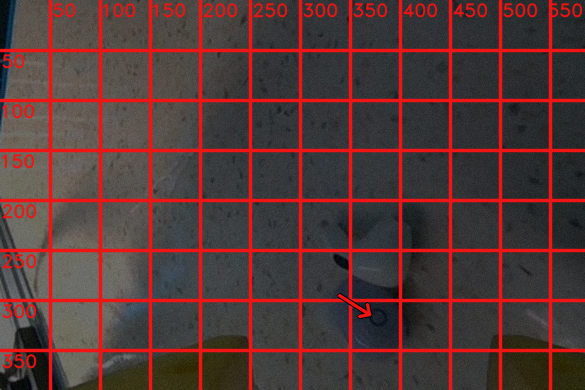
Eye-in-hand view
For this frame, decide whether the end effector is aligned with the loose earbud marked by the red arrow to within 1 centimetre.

No.

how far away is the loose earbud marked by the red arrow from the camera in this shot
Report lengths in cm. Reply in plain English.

The loose earbud marked by the red arrow sits about 13.7 centimetres away.

